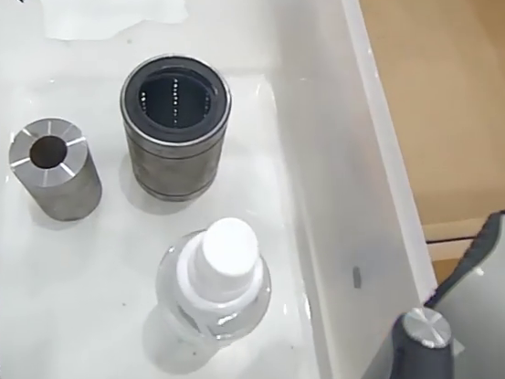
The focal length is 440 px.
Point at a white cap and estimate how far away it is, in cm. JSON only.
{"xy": [226, 261], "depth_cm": 10.7}
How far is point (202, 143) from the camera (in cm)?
19.7
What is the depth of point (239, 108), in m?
0.283
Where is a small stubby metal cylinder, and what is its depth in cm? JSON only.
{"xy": [51, 161], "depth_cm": 22.1}
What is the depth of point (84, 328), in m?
0.231
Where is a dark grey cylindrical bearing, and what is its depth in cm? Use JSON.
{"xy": [177, 104], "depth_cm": 22.3}
